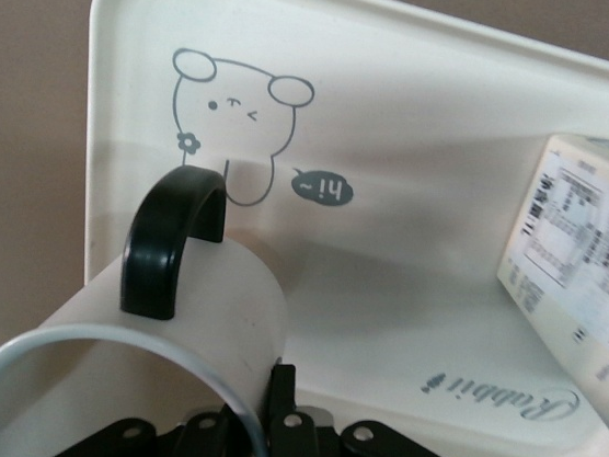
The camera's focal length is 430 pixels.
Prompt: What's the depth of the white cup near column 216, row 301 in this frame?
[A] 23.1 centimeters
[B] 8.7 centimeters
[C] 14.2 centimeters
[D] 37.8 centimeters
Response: C

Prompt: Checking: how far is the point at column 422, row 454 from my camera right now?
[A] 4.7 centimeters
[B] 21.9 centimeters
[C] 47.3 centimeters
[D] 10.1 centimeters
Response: D

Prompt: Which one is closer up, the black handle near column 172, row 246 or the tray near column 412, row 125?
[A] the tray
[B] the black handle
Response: B

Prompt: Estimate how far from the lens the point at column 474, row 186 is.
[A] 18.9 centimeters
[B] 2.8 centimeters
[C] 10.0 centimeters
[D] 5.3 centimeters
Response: A

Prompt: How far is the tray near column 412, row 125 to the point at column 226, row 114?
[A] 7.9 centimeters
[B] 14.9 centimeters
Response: A

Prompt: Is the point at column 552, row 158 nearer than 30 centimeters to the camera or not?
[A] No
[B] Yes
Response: B

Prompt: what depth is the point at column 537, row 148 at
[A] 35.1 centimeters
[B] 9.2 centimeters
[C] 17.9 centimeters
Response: C

